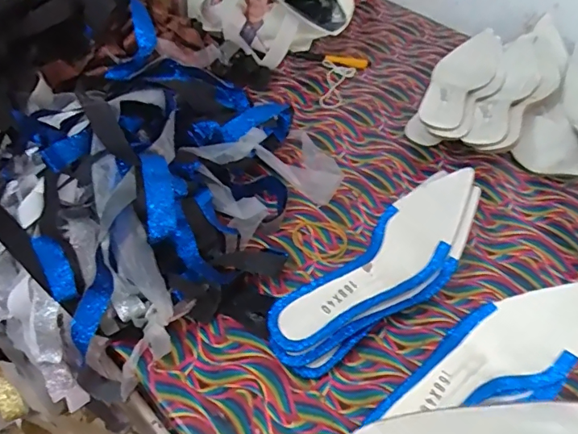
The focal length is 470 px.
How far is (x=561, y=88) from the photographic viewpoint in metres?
0.698

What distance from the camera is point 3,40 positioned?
0.506 metres

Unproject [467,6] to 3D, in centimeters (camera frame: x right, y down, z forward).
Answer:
(31.5, -37.1, 84.2)

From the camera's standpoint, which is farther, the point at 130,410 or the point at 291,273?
the point at 130,410

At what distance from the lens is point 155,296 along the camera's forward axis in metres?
0.439

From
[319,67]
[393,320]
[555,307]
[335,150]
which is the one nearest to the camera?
[555,307]

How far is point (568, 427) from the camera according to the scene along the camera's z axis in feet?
0.487

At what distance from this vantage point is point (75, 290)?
17.47 inches

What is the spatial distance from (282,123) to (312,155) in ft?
0.188

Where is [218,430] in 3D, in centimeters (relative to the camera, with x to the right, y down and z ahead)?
(-6.2, 18.7, 41.4)

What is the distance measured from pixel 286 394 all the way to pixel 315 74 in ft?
1.728

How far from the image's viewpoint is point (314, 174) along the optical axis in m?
0.575

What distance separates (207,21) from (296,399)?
61.8cm

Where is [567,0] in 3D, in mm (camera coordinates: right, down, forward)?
(436, -339, 752)

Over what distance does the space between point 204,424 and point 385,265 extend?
229 millimetres

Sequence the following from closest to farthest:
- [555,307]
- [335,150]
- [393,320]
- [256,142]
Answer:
[555,307]
[393,320]
[256,142]
[335,150]

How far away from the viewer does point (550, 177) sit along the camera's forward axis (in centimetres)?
61.9

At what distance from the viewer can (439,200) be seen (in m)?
0.495

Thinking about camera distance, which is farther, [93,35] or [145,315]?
[93,35]

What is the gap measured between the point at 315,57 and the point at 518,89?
322 mm

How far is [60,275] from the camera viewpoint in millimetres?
441

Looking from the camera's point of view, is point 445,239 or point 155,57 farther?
point 155,57

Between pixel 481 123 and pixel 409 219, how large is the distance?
0.201 m
